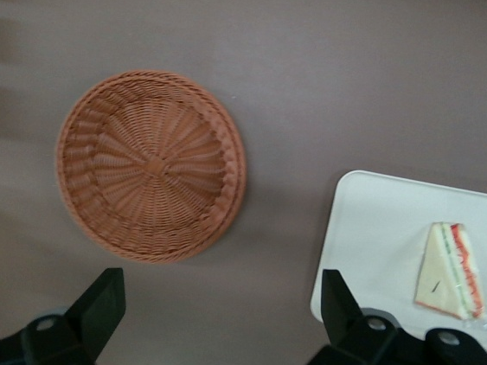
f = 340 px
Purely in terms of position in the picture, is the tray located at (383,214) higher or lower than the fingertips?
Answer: The tray located at (383,214) is higher in the picture.
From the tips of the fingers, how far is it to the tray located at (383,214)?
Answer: Around 17.5 in, I'd say.
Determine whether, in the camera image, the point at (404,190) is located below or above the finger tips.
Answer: The point at (404,190) appears above the finger tips in the camera image.
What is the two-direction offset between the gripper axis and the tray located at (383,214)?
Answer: Move 9.1 in to the right and 3.6 in down.
